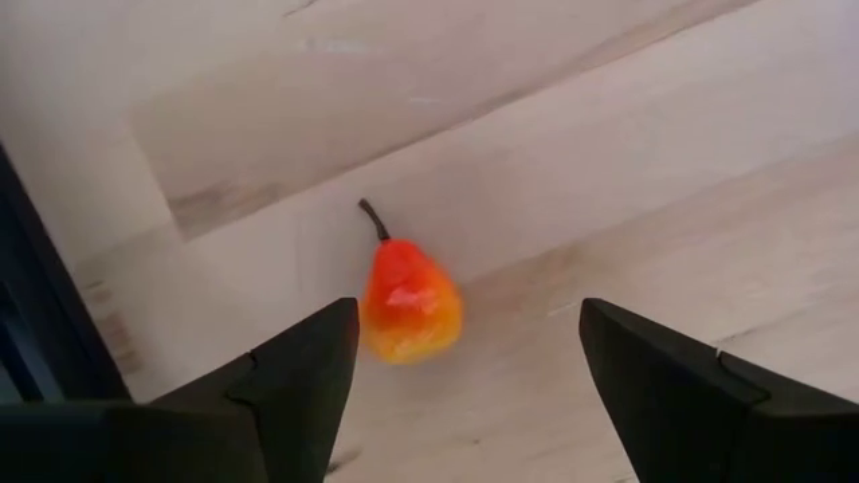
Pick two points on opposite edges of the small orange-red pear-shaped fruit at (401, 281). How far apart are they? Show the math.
True span: about 2.4 cm
Opposite edges: (368, 281), (452, 281)
Apparent span = 452 - 368 = 84 px
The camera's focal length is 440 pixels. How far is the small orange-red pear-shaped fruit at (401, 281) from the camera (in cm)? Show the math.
Depth = focal length * true span / apparent span = 440 * 2.4 / 84 = 12.6 cm
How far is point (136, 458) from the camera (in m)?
0.038
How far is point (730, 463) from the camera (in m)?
0.061
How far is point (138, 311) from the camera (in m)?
0.151
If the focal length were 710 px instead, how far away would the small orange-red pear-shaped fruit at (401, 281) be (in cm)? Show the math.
Depth = focal length * true span / apparent span = 710 * 2.4 / 84 = 20.3 cm
